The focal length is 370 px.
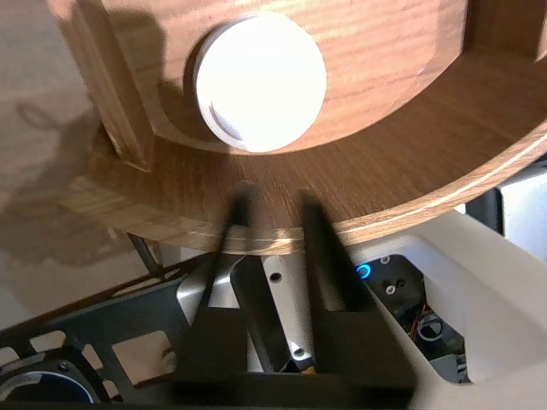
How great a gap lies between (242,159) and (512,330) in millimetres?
211

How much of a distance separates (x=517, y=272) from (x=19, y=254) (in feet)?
3.18

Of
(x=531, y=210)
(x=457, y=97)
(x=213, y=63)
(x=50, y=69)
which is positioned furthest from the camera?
(x=50, y=69)

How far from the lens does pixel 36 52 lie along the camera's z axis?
650 millimetres

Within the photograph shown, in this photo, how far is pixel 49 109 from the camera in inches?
27.57

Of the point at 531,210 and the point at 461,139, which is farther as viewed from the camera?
the point at 531,210

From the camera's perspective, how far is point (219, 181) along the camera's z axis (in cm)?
25.8

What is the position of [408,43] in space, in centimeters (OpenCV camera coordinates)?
(10.0, -12.1, 28.6)

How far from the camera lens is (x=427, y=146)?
267mm

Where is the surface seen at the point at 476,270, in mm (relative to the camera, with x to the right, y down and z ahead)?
(135, 44, 257)

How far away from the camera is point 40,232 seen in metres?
0.82

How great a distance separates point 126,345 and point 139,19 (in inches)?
11.31

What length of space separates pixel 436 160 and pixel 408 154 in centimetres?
2.1

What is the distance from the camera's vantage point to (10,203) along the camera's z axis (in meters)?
0.77

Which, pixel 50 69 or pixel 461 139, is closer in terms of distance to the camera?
pixel 461 139

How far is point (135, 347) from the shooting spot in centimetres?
35.1

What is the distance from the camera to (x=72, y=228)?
32.99 inches

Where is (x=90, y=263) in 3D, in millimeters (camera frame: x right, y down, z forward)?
(-462, 146, 897)

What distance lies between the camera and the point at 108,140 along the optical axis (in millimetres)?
217

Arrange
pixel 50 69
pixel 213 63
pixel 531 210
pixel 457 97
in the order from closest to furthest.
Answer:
pixel 213 63
pixel 457 97
pixel 531 210
pixel 50 69

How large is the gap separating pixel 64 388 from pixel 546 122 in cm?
42.1

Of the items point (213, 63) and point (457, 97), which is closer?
point (213, 63)

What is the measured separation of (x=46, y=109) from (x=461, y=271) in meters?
0.76
